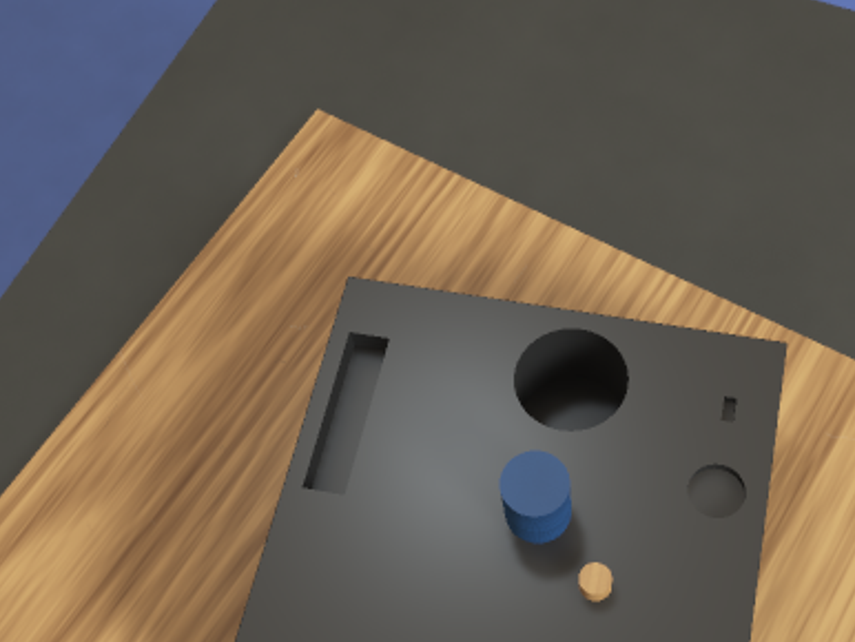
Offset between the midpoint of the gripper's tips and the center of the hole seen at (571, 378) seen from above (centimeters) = 16.0
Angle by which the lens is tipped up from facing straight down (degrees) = 30
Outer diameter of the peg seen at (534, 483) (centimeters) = 2.2
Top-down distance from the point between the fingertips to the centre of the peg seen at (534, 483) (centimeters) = 11.0
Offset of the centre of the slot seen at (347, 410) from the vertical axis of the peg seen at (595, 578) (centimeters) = 10.8
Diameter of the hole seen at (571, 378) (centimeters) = 4.1
